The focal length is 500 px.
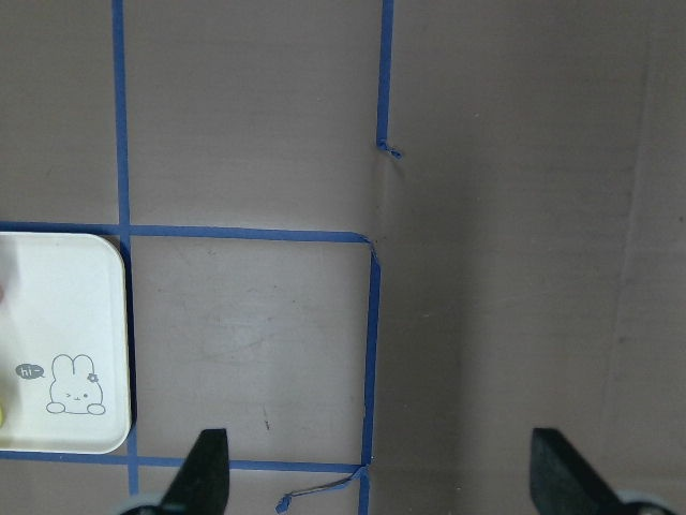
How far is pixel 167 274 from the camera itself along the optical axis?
47.9 centimetres

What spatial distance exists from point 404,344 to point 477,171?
0.180m

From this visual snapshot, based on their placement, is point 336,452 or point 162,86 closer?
point 162,86

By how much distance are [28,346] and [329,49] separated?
40.7 centimetres

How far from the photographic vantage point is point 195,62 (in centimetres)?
44.7

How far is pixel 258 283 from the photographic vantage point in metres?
0.480

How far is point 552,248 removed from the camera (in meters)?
0.472

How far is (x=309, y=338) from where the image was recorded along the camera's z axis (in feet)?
1.604

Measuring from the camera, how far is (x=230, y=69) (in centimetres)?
44.8

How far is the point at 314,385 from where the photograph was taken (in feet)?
1.630

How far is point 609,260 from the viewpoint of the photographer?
47.4 centimetres

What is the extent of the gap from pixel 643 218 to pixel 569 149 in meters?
0.098

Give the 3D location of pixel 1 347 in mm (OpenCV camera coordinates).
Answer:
(-341, 87, 490)

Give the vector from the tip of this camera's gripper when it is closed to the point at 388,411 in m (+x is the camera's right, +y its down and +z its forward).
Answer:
(0.031, 0.095, 0.340)

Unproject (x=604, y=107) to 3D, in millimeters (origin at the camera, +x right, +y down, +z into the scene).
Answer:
(235, -138, 451)

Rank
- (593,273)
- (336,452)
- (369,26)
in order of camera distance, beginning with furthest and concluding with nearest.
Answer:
(336,452)
(593,273)
(369,26)

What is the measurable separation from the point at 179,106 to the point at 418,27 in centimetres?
22.7

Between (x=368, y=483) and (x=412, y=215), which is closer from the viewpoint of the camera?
(x=412, y=215)

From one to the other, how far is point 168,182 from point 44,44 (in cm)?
16.3

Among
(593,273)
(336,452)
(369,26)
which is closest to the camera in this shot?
(369,26)

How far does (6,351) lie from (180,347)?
0.567 feet

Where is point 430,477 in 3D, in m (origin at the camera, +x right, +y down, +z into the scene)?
(0.087, 0.225, 0.512)

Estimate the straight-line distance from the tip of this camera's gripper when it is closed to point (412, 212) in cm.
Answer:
32.8

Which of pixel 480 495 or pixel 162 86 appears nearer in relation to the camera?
pixel 162 86

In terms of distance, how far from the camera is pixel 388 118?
45.4 centimetres

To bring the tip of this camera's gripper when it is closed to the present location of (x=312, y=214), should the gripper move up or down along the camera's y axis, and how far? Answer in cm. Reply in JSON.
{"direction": "up", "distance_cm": 10.0}

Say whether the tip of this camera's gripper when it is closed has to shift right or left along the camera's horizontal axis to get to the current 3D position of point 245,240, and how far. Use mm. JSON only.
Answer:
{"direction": "left", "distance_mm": 107}
